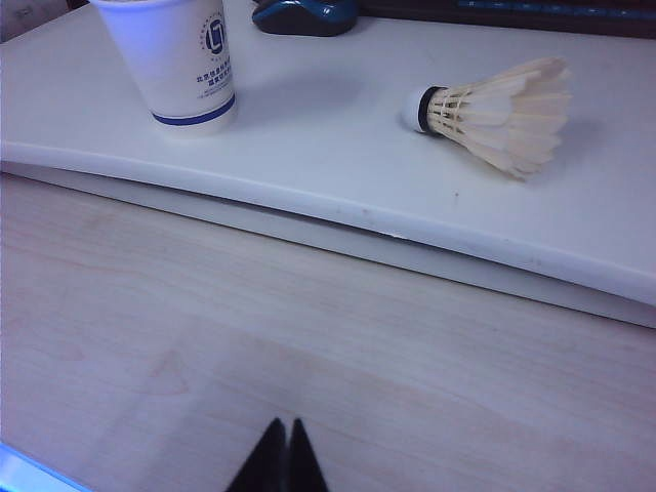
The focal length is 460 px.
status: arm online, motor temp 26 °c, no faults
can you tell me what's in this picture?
a paper cup and a shuttlecock sit on a raised white surface with some dark objects behind them, above a pale wood-look surface with dark pointed tips at the bottom edge.
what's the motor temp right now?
26 °c
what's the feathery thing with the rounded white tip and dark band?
it's a badminton shuttlecock.
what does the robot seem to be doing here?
not clear, nothing is being held
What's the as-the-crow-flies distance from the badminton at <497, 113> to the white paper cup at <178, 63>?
Approx. 174 mm.
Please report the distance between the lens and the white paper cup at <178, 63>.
Approx. 262 mm.
